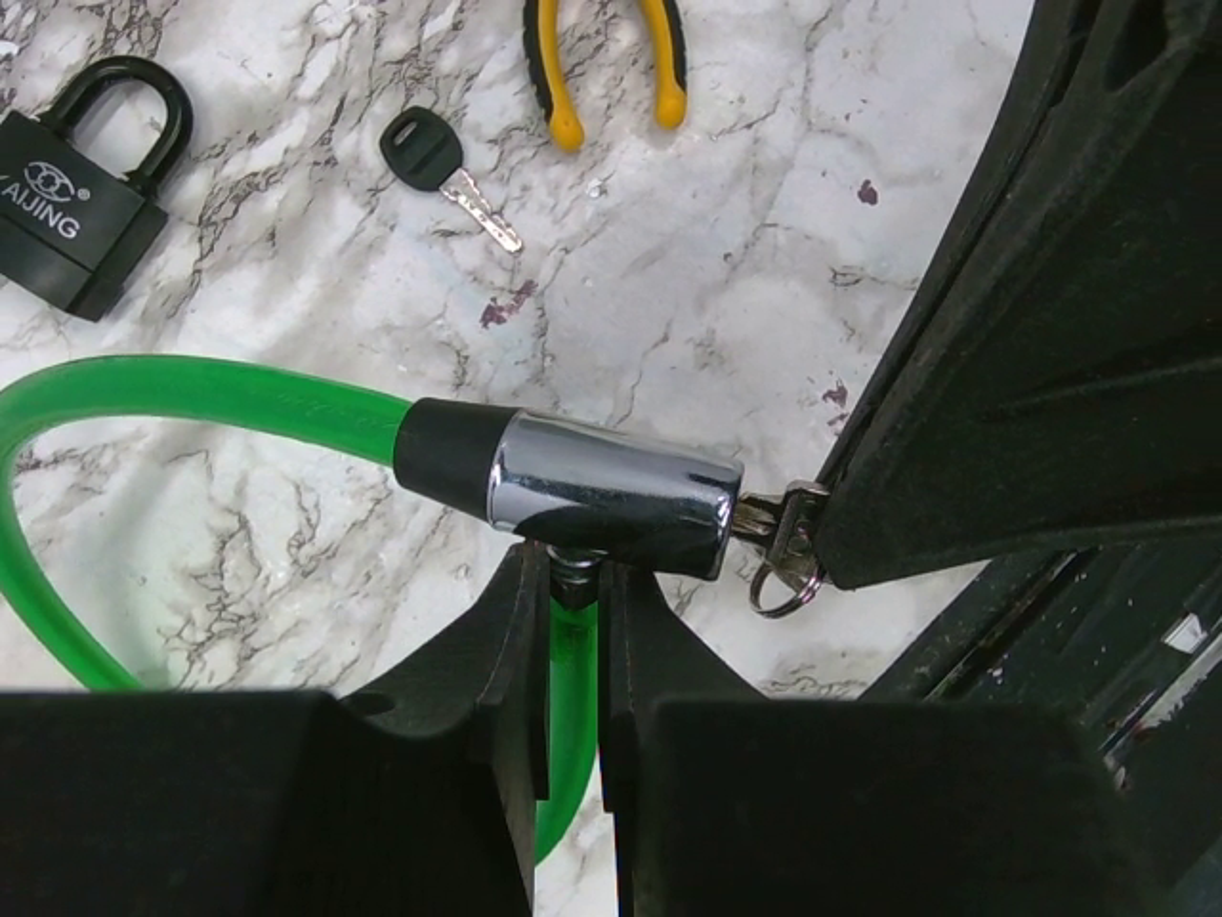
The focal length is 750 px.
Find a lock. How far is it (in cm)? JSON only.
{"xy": [79, 224], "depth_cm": 24.7}
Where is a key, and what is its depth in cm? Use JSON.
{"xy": [422, 148], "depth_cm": 27.2}
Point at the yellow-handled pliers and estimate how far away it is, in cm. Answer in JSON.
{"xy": [541, 33], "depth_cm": 26.4}
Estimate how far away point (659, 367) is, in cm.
28.7
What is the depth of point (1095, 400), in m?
0.097
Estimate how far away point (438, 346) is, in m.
0.281
